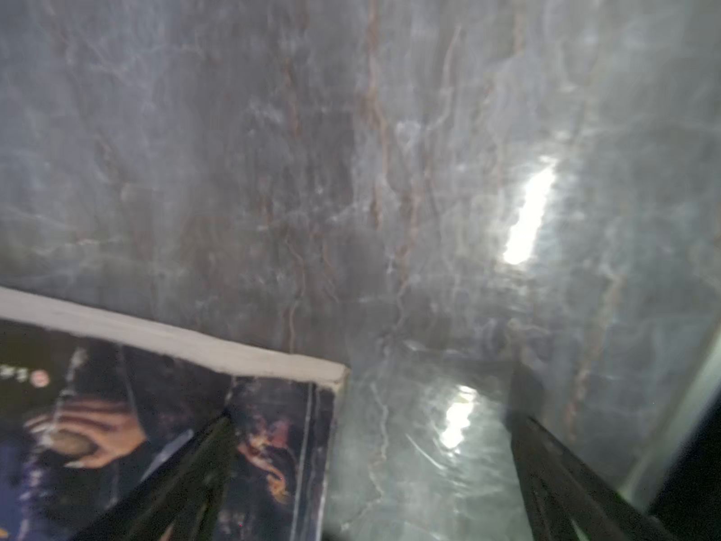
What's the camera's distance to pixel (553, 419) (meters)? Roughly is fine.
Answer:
0.09 meters.
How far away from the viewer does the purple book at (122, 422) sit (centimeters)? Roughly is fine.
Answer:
10 centimeters.
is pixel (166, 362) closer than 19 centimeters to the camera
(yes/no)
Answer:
Yes.
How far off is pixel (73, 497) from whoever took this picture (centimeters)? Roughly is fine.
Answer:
11 centimeters.
